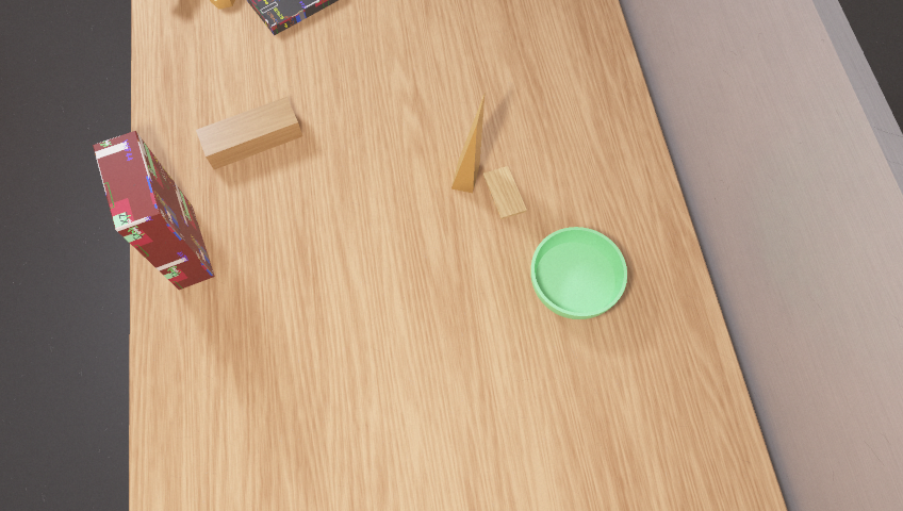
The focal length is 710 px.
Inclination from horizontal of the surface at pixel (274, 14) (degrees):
0
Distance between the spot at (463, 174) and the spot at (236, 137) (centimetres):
27.5
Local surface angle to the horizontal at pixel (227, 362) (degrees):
0
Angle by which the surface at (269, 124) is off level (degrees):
0
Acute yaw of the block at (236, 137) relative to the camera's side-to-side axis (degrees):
24
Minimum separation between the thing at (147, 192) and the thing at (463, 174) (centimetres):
29.2
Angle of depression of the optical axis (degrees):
67
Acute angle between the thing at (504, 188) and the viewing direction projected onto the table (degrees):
19
